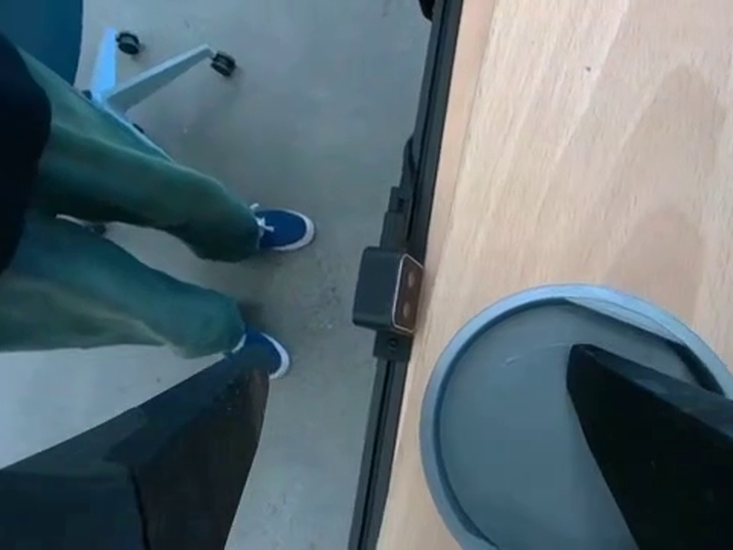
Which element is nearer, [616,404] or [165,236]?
[616,404]

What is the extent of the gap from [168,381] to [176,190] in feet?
1.877

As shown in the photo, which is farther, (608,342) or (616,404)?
(608,342)

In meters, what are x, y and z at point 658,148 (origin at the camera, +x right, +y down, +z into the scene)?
(0.094, -0.041, 0.156)

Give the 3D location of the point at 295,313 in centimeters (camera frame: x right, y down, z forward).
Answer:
(-18.1, 10.0, 127.9)

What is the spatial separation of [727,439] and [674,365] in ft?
0.165

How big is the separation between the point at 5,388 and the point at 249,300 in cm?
80.8

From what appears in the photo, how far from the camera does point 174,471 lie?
0.220 ft

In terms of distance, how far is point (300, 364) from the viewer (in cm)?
124.8

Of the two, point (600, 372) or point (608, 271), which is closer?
point (600, 372)

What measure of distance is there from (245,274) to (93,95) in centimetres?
66.7

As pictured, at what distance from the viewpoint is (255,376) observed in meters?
0.095

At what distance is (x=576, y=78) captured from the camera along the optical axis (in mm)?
168

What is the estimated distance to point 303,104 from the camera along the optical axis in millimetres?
1401

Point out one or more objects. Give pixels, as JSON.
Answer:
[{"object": "grey-topped can", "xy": [538, 413]}]

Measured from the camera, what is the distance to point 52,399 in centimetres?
140.4

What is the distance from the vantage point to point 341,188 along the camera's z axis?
1313mm

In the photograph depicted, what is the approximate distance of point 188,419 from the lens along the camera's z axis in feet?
0.234
